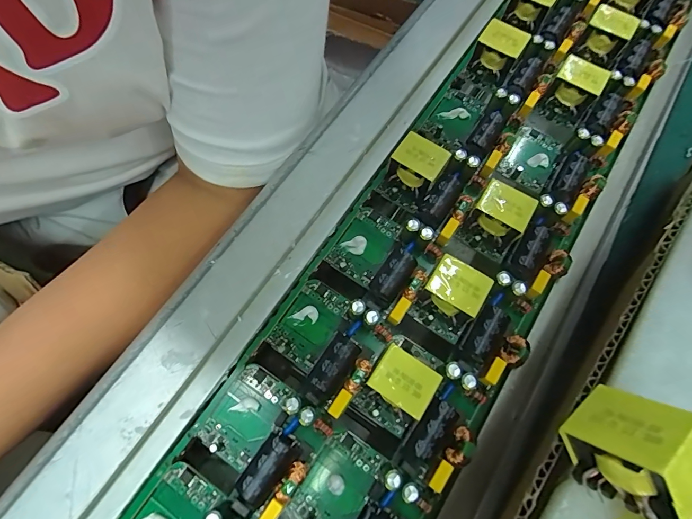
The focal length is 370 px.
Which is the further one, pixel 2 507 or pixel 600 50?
pixel 600 50

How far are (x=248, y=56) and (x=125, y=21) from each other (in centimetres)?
4.9

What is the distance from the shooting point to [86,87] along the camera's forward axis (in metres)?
0.166

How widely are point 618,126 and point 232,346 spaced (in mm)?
265

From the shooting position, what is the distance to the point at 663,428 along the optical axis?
10.3 cm

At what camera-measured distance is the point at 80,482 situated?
166 mm

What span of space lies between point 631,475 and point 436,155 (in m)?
0.164

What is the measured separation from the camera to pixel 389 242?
0.221 metres

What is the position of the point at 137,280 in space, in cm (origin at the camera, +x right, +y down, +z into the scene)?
(-11.7, 1.2, 21.1)

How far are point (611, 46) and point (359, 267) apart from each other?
0.749 ft

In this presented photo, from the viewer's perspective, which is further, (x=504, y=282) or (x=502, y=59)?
(x=502, y=59)

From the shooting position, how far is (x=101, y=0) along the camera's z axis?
0.142 m

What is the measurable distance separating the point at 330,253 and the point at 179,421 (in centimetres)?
11.5

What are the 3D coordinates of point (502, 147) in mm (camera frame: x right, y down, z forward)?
(94, -68, 227)

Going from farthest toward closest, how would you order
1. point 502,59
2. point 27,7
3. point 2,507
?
point 502,59 > point 2,507 > point 27,7

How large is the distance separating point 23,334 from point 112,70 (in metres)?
0.138

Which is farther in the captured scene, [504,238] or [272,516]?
[504,238]

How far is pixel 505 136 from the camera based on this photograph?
231 millimetres

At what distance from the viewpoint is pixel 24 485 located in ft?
0.544

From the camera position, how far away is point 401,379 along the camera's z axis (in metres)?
0.173

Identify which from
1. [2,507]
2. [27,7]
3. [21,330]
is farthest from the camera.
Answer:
[21,330]

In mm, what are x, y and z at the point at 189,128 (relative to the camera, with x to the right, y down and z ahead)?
(-84, -71, 202)

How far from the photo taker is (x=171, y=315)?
19.2 centimetres
